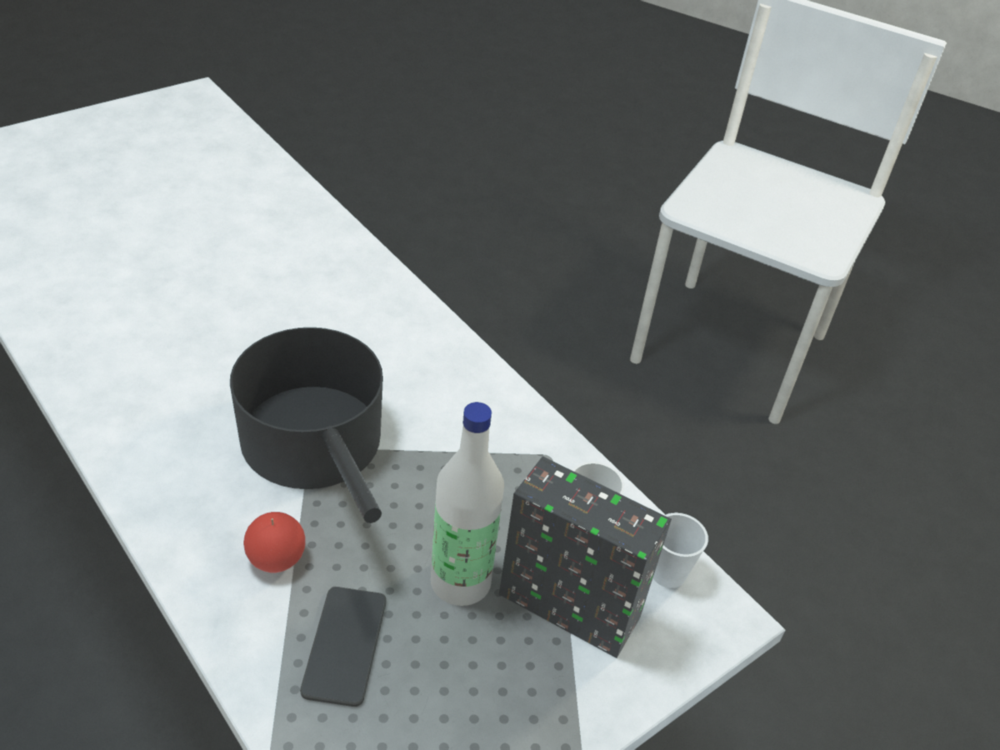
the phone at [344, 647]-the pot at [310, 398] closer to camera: phone
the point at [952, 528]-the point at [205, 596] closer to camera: point at [205, 596]
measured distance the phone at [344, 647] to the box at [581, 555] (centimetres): 29.9
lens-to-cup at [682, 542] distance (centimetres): 131.2
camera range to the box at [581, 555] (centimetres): 114.2
